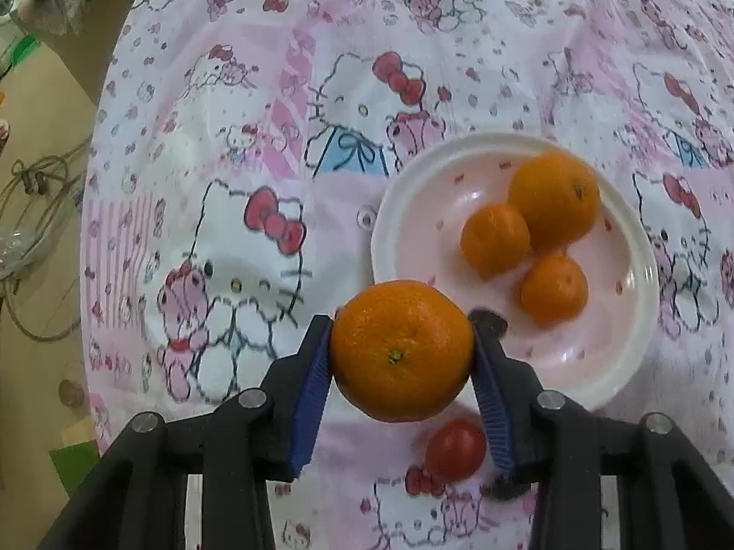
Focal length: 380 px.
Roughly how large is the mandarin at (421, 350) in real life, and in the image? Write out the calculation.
Real size ≈ 4.1 cm
Endpoints: (330, 350), (471, 350)
Size in the image = 471 − 330 = 141 px
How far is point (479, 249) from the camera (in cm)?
21.6
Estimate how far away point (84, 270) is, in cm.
21.8
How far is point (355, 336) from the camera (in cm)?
10.1
